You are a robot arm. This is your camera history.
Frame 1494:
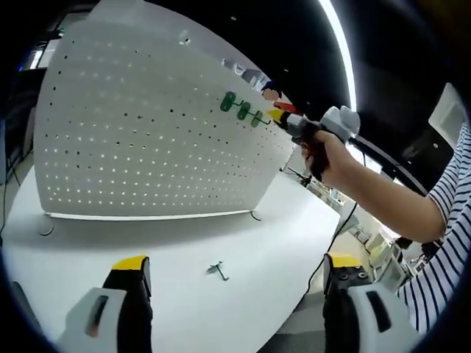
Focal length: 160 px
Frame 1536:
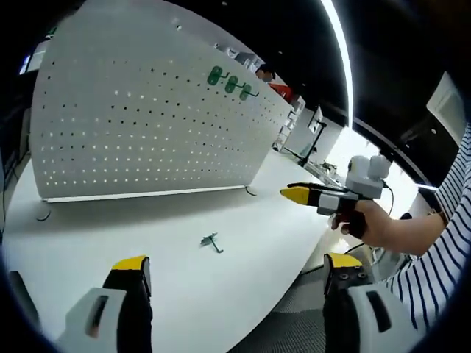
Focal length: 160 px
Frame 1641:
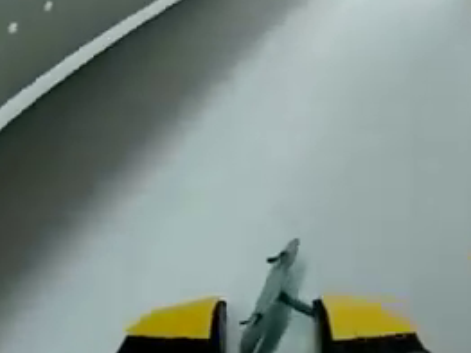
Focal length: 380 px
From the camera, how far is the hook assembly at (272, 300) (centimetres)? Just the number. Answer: 12.8
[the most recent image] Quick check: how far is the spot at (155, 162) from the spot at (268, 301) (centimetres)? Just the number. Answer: 8.8
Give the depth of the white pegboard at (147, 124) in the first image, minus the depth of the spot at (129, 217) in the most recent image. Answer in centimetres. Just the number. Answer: 6.1
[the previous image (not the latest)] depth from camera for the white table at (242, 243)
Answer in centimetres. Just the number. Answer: 36.3
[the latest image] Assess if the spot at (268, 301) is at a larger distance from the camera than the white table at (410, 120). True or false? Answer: false
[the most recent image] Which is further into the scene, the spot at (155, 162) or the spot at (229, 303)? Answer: spot at (155, 162)
